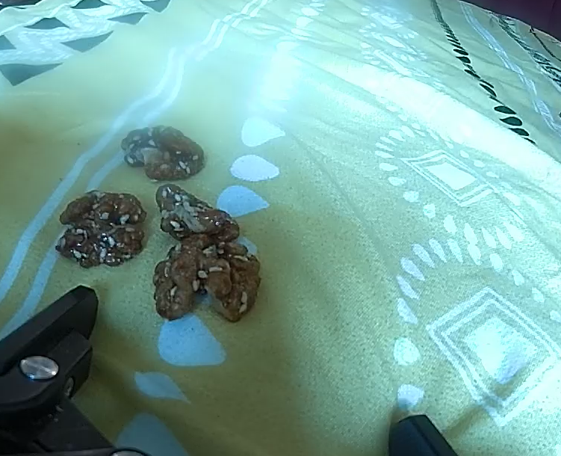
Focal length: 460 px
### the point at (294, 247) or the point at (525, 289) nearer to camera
The point at (294, 247), I think.

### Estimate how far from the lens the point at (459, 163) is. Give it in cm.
Around 21 cm.

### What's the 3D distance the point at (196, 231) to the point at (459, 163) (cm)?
Roughly 14 cm in a straight line.

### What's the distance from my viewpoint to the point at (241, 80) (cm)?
That's 21 cm.

